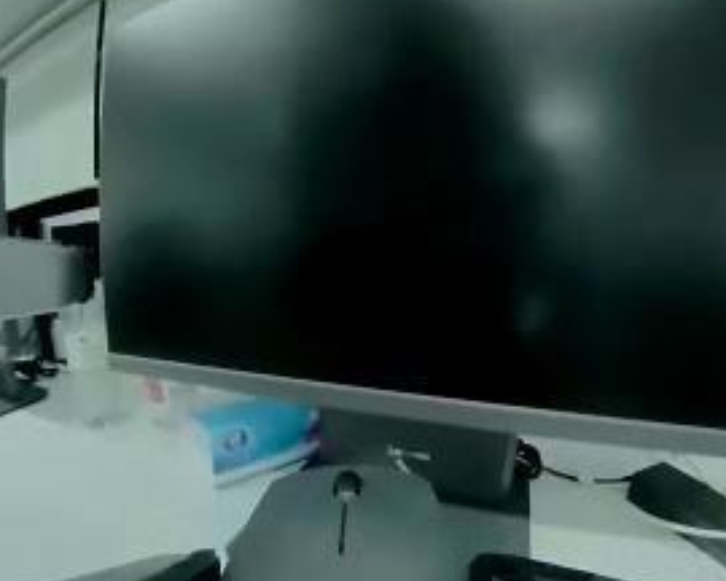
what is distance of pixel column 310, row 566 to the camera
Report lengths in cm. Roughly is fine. 7 cm
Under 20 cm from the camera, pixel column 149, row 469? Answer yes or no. no
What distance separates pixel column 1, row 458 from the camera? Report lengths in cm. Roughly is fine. 34 cm
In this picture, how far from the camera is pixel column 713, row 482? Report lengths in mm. 297 mm
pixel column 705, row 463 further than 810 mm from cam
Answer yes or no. no
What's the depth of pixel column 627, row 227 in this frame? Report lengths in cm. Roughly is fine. 19 cm
